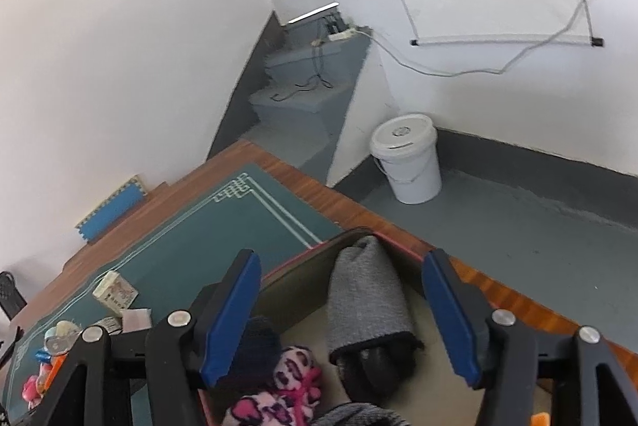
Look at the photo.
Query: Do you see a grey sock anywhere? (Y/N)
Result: Y
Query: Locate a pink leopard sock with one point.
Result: (274, 405)
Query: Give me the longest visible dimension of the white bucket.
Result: 42.6 cm, roughly.
